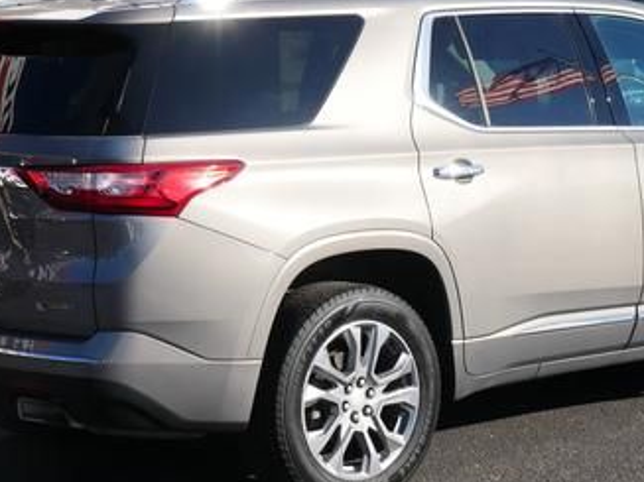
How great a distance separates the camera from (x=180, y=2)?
239 inches

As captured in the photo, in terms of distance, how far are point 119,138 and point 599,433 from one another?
252cm

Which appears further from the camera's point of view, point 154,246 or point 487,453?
point 487,453

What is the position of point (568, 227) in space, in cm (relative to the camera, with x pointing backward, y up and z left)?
(-679, 5, -92)

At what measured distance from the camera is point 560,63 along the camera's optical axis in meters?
7.02

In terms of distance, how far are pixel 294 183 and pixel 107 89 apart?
2.24ft

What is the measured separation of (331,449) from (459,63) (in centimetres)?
152

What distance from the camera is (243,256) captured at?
232 inches

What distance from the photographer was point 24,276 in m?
5.87

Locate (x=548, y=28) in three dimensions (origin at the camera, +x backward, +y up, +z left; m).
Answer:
(-7.01, 0.82, -0.88)

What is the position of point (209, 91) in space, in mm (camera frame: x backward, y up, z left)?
(-6015, 493, 369)

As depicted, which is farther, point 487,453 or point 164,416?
point 487,453

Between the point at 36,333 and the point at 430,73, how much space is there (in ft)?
5.68

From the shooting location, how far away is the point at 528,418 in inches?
297

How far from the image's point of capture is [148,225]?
18.8ft

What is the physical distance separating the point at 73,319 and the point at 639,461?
228cm

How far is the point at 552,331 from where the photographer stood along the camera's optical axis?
6.80 meters

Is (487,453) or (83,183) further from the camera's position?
(487,453)

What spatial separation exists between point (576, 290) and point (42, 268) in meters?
2.12

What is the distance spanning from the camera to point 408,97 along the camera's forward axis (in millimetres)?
6461

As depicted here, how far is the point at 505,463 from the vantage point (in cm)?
683
